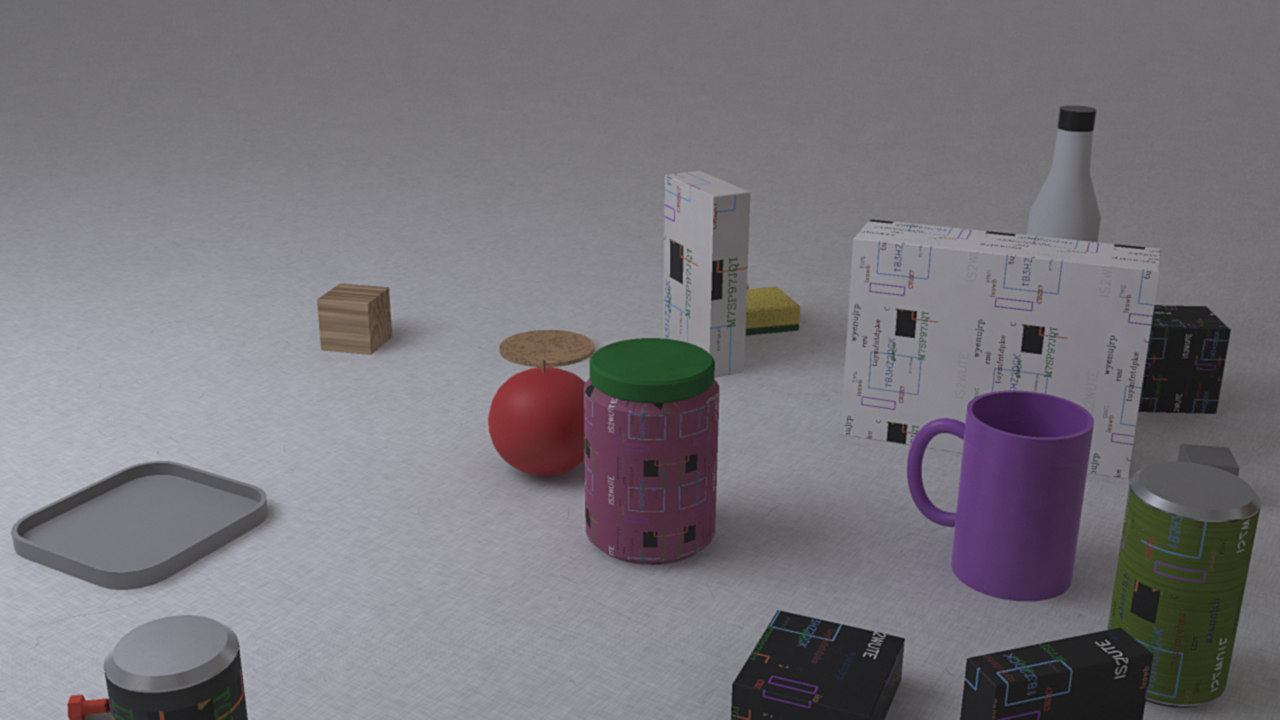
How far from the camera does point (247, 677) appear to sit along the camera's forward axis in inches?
30.18

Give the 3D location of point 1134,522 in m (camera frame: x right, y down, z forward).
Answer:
(0.266, 0.087, 0.730)

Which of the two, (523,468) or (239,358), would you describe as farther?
(239,358)

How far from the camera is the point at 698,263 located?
3.849ft

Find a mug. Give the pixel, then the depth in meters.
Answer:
(1013, 492), 0.824 meters

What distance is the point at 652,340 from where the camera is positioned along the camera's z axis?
90.8 cm

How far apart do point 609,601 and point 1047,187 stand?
57.6cm

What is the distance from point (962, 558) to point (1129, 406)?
0.217m

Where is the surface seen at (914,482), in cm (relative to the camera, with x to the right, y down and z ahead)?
(18.1, 8.1, 89.2)

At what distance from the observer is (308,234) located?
63.33 inches

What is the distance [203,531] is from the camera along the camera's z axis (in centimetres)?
91.9

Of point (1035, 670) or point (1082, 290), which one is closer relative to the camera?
point (1035, 670)

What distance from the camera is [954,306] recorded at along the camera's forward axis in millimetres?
1012

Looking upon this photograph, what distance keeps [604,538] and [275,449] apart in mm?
309

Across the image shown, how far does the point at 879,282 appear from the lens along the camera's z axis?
40.43 inches

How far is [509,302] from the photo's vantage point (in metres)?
1.381

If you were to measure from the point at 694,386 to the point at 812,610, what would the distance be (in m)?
0.156

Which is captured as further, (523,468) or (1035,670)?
(523,468)
